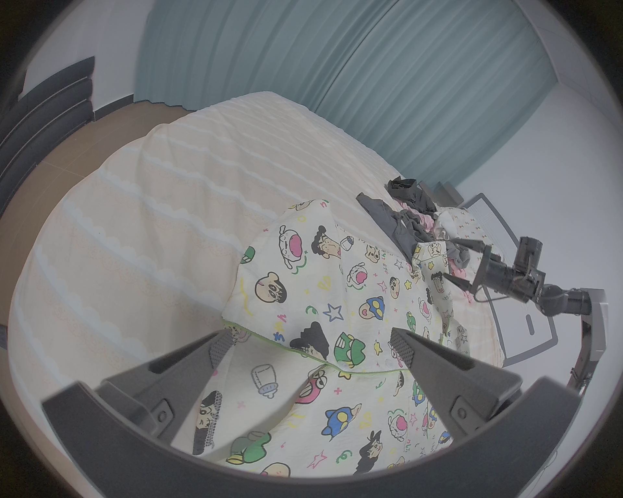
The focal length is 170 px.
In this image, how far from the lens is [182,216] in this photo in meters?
0.181

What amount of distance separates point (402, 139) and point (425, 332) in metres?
1.541

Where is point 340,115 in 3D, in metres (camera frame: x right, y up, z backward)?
(0.233, 1.021, -1.080)

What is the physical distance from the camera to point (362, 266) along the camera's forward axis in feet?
0.991

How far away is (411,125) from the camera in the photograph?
107.5 cm

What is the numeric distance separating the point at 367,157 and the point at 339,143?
0.716 ft

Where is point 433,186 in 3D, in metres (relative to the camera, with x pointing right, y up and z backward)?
(1.382, 0.695, -1.567)

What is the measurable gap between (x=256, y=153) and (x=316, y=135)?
1.241 feet

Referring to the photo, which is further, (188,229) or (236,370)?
(188,229)

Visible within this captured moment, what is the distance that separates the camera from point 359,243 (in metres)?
0.327

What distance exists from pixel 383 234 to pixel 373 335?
27.2cm

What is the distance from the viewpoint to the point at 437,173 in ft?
4.665

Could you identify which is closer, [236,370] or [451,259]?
[236,370]

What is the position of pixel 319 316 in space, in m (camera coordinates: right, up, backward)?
(0.012, -0.083, -0.197)

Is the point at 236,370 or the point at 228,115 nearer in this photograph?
the point at 236,370

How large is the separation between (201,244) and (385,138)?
157.8 cm

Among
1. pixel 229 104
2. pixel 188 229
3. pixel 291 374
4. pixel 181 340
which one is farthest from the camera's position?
pixel 229 104

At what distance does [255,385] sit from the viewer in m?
0.126

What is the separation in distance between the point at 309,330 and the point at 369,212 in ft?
1.177

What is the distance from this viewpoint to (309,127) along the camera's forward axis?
611 mm

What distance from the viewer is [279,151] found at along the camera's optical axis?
0.389m

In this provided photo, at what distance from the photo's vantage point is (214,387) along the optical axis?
0.361 ft

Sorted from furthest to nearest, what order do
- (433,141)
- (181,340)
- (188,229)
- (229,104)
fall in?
1. (433,141)
2. (229,104)
3. (188,229)
4. (181,340)
